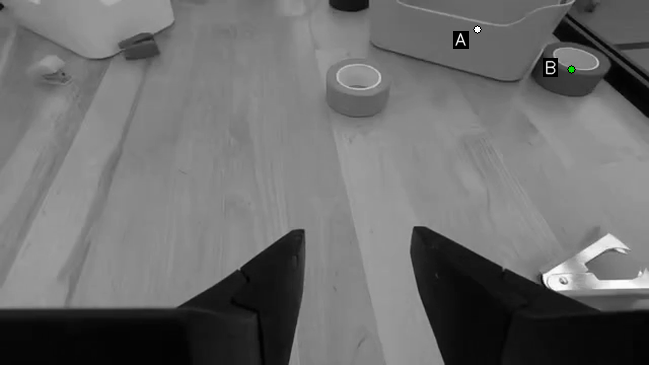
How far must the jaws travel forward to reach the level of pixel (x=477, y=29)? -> 0.252 meters
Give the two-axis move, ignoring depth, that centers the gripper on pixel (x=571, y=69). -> 0.230 meters to the right, 0.050 meters up
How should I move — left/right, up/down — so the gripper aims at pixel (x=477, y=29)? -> 0.135 meters to the right, 0.086 meters up
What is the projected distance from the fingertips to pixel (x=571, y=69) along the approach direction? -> 0.243 meters
